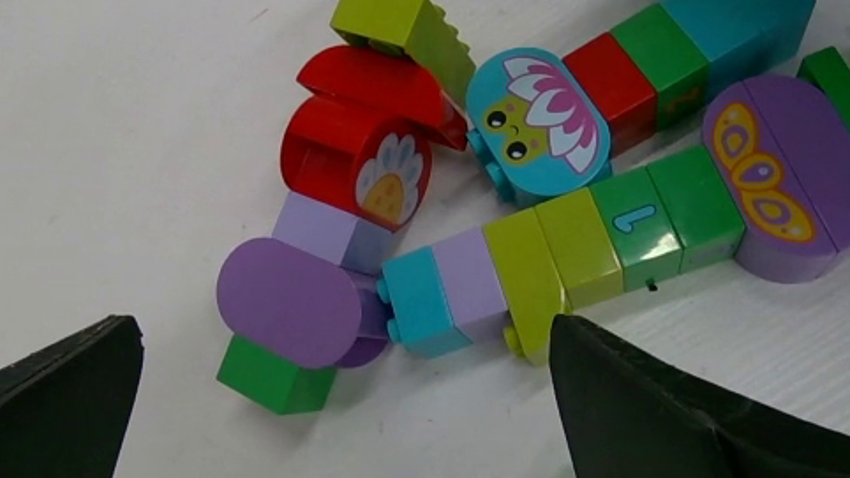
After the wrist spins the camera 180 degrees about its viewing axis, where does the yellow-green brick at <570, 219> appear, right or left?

Left

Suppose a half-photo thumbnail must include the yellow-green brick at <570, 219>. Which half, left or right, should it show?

Right

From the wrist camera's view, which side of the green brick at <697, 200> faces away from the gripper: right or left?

Right

